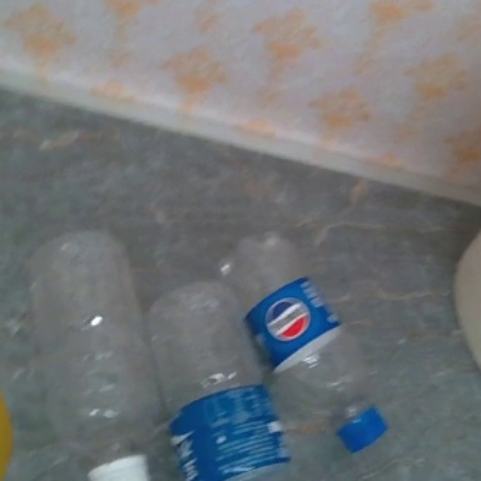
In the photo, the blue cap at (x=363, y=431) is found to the right of the gripper.
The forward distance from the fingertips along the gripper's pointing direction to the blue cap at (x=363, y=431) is 0.193 meters.
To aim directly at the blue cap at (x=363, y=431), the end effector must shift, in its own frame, down.
